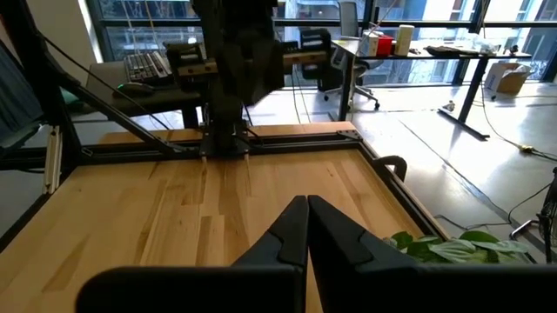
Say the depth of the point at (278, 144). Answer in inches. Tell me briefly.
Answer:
From the lens, the point at (278, 144) is about 30.4 in away.
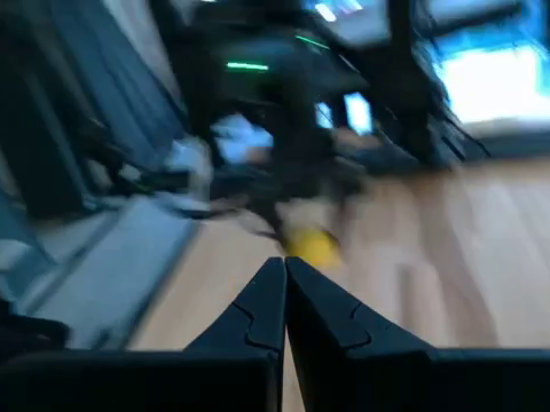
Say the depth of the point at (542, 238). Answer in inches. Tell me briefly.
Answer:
From the lens, the point at (542, 238) is about 17.7 in away.
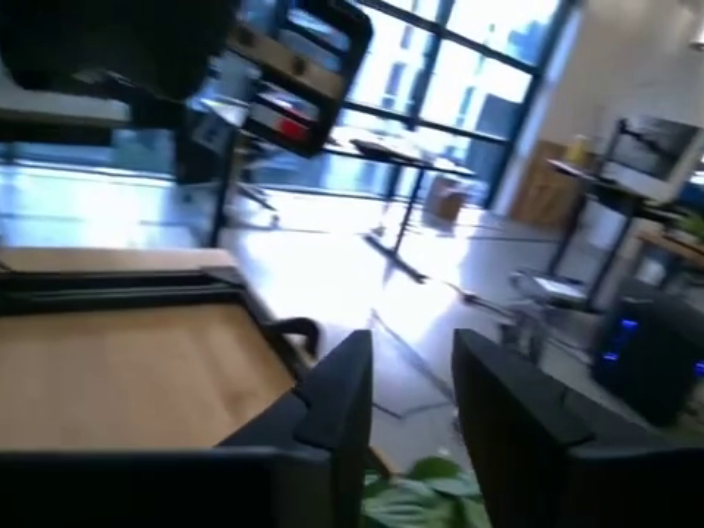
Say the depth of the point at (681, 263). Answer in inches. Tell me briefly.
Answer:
From the lens, the point at (681, 263) is about 119.2 in away.
